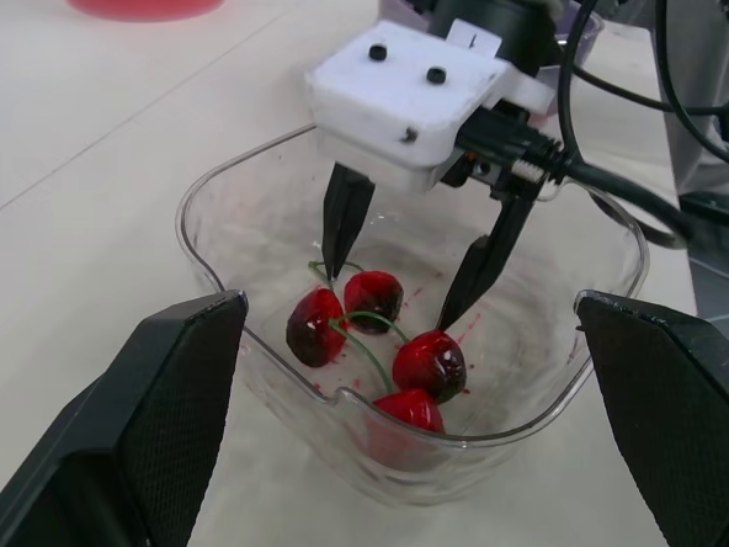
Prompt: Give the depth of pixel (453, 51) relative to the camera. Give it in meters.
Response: around 0.140 meters

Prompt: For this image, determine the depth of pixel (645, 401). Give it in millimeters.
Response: around 76 millimeters

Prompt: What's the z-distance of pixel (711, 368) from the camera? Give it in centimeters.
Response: around 6.4 centimeters

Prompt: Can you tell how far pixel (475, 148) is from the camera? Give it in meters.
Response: around 0.138 meters

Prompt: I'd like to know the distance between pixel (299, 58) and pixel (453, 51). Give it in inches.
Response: around 13.3 inches

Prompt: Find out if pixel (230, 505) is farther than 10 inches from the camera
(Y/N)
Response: N

